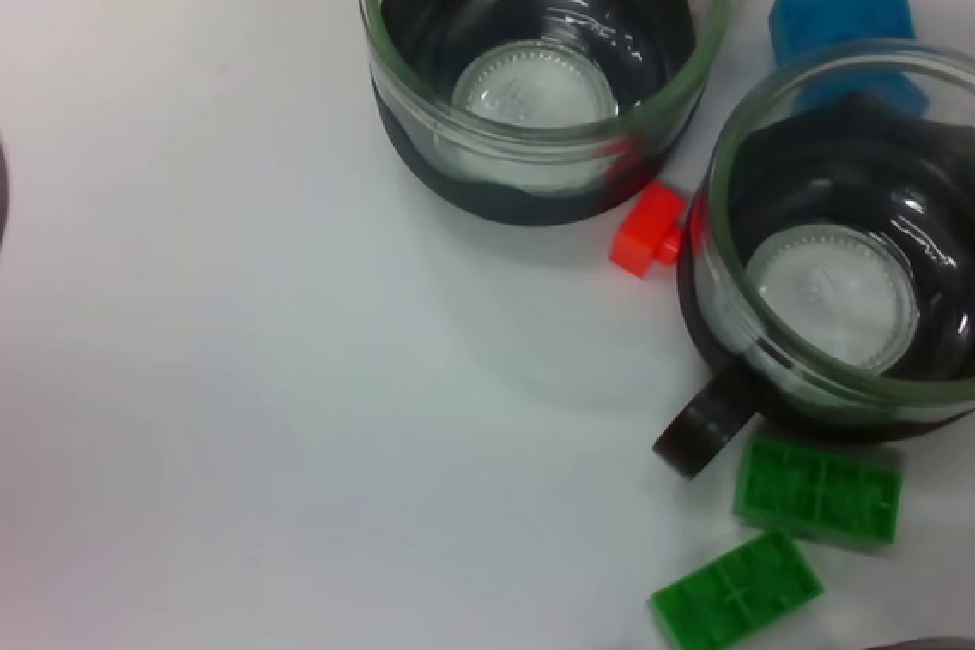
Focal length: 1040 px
The real-world width of the green block at (759, 580) is close to 0.016 meters.
Along the camera's viewing axis, the green block at (759, 580) is 0.218 meters out.
Taking its longest dimension, the green block at (759, 580) measures about 0.033 meters.
